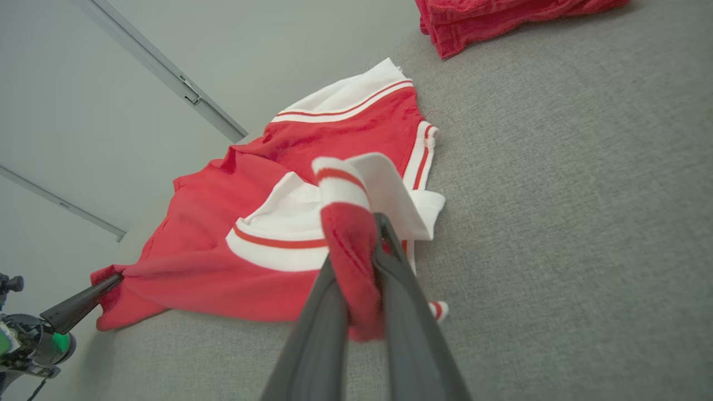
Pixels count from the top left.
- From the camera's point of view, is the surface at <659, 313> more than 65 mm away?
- Yes.
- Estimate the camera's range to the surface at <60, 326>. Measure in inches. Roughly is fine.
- Somewhere near 11 in.
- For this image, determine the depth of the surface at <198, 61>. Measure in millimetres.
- The surface at <198, 61> sits about 696 mm away.
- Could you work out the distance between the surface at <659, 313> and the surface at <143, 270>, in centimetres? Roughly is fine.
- Roughly 38 cm.
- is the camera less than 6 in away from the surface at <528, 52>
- No.
